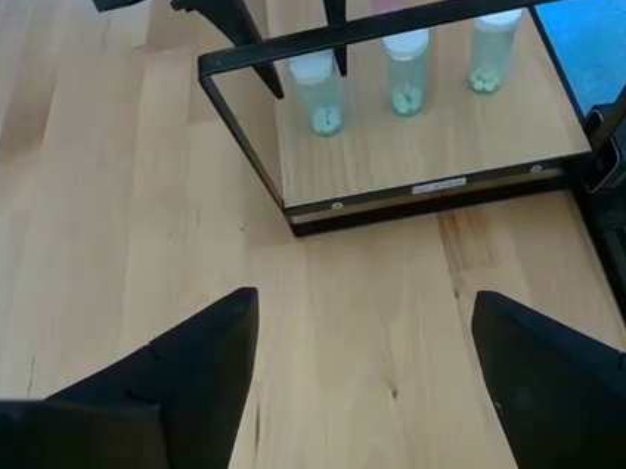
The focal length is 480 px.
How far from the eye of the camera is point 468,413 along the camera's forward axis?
0.283 metres

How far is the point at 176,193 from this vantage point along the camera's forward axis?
393 mm

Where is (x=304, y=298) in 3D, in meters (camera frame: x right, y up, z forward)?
(-0.005, -0.045, 0.333)

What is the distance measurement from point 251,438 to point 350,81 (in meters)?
0.255

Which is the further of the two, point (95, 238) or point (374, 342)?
point (95, 238)

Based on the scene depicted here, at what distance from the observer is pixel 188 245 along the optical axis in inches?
14.51

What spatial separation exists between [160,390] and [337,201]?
25.5cm

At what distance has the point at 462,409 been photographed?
28.5 cm

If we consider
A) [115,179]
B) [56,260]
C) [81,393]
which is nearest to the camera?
[81,393]

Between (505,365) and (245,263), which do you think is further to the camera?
(245,263)

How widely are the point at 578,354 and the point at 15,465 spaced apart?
7.1 cm

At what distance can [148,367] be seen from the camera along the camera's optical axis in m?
0.069

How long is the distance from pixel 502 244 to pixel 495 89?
0.106 meters

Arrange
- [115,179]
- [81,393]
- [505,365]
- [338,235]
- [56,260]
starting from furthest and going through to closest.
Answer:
[115,179] > [56,260] > [338,235] > [505,365] > [81,393]

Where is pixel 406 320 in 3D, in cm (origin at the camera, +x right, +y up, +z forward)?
(6.2, -5.7, 31.4)

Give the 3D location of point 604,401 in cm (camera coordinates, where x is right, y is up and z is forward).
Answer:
(3.9, -2.2, 6.2)

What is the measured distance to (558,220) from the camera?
324mm

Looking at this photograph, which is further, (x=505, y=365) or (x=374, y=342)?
(x=374, y=342)

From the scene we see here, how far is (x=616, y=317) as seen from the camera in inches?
11.50

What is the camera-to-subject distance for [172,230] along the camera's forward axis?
377 millimetres

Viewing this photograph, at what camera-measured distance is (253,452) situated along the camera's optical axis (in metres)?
0.295

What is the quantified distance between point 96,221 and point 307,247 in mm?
180

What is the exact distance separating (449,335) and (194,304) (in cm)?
17.9
